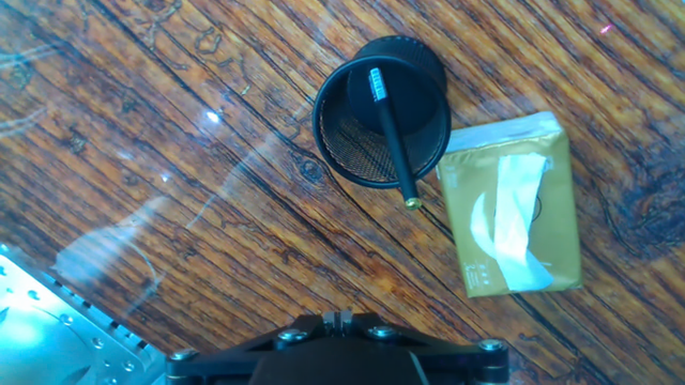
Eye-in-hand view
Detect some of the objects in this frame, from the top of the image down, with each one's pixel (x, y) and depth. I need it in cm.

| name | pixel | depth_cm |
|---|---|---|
| black mesh pen holder | [350, 137] | 42.3 |
| metal perforated plate | [49, 335] | 58.7 |

